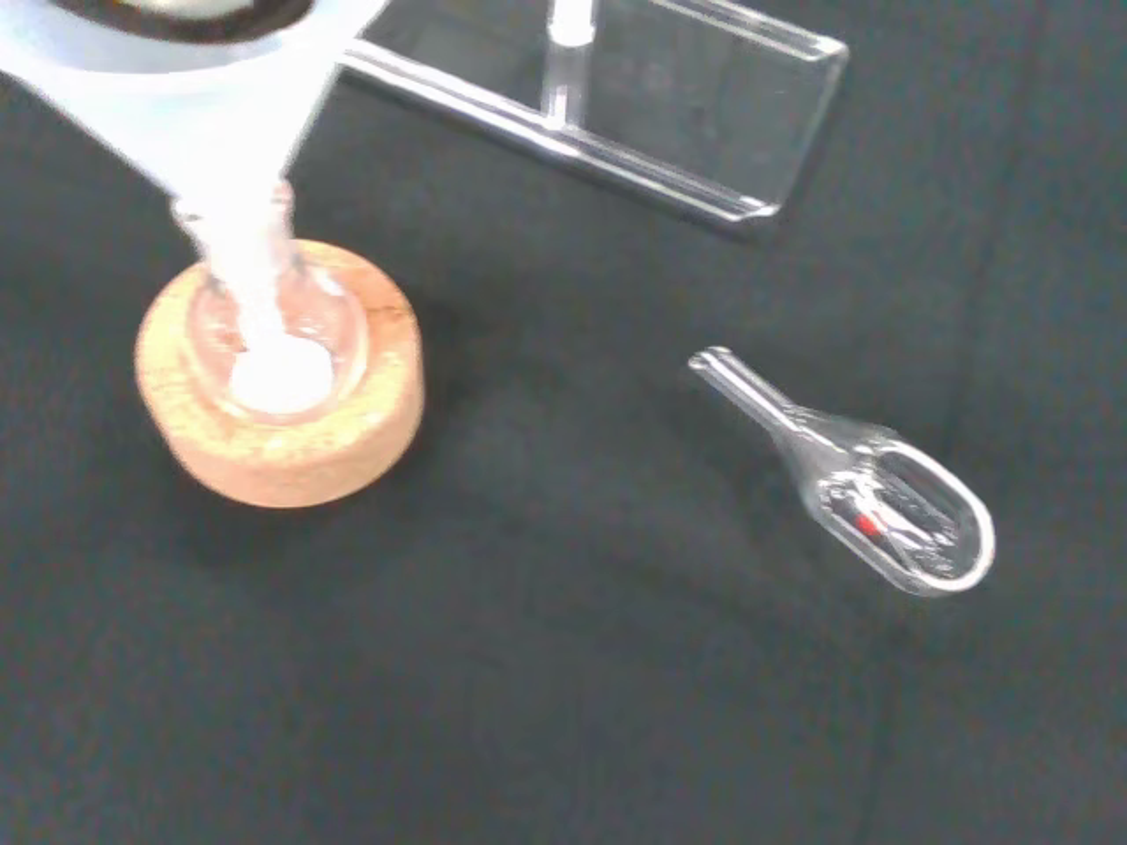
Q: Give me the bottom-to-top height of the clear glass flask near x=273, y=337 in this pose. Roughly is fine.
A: 10 cm
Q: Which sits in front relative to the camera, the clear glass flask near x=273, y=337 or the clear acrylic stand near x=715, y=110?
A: The clear glass flask
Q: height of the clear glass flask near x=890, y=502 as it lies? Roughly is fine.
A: 3 cm
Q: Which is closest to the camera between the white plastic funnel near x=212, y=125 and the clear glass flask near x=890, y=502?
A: The white plastic funnel
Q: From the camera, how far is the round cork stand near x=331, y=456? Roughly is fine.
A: 30 cm
